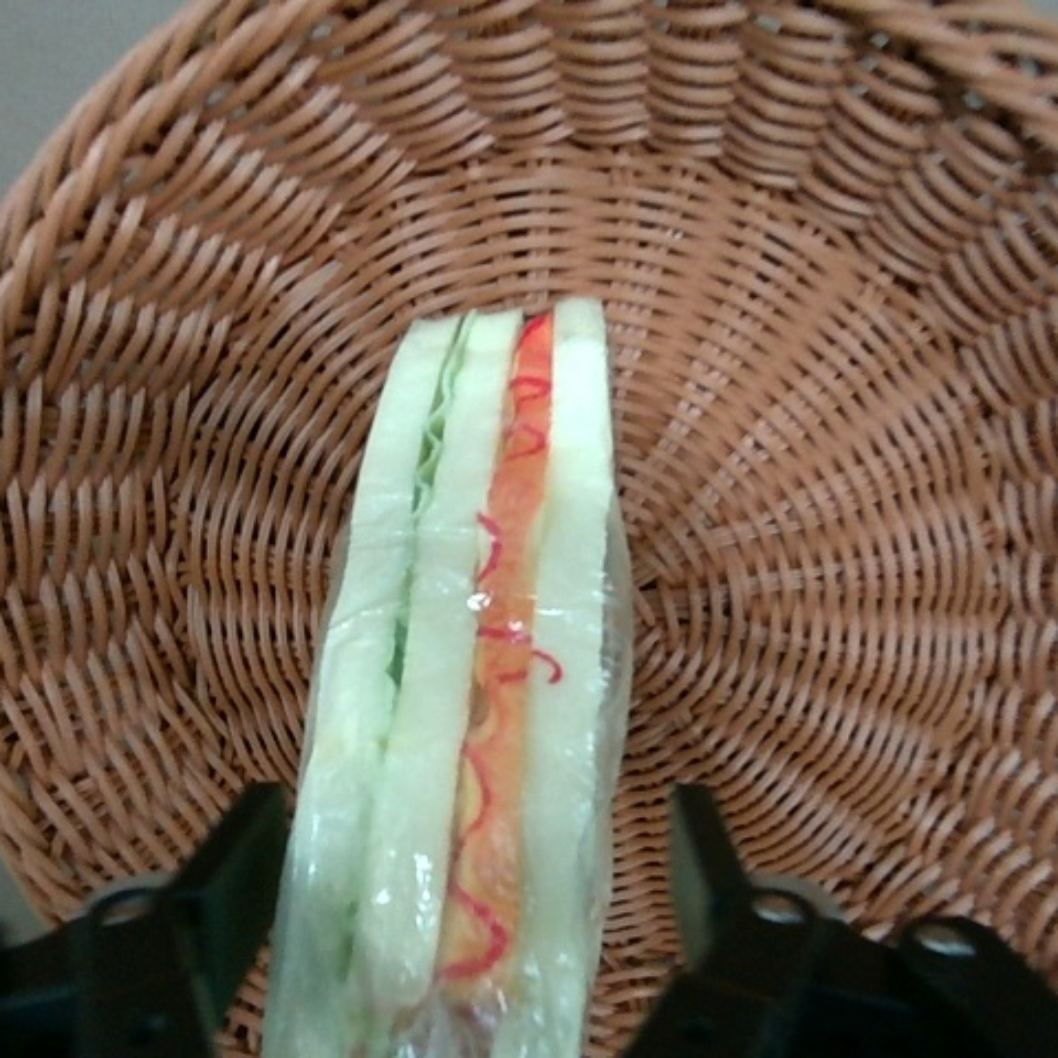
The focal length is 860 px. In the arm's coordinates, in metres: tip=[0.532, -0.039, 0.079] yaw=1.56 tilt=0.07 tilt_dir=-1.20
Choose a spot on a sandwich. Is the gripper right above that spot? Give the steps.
Sandwich: pixel (477, 730)
Going straight down, the gripper lands at: (484, 814)
Gap right in the picture ≈ 0.003 m
Gap up in the picture ≈ 0.027 m
Picture right, in the arm's axes = (cos(yaw), sin(yaw)) = (cos(1.56), sin(1.56)) = (0.011, 1.000)
Picture up, in the arm's axes = (-sin(yaw), cos(yaw)) = (-1.000, 0.011)
Move = gap right × picture right + gap up × picture up = 0.003 × (0.011, 1.000) + 0.027 × (-1.000, 0.011) = (-0.027, 0.003) m
New position = tip + move = (0.532, -0.039) + (-0.027, 0.003) = (0.505, -0.036) m
Length of the move = √((-0.027)² + 0.003²) = 0.027 m
Lined up (within 0.02 m)? 0.027 ≥ 0.02, so no
